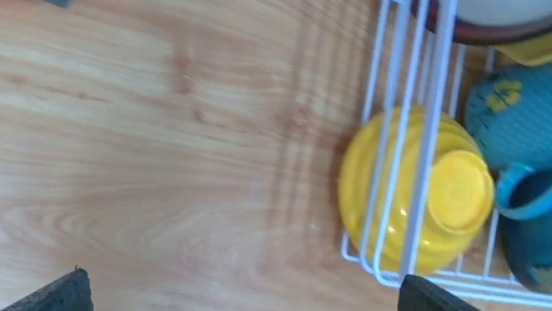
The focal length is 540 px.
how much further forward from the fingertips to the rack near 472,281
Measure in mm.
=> 165 mm
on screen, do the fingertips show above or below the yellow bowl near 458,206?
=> below
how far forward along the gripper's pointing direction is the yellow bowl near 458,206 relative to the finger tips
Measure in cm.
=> 15 cm
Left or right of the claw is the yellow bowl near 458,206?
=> right
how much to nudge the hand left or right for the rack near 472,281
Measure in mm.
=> right: 189 mm
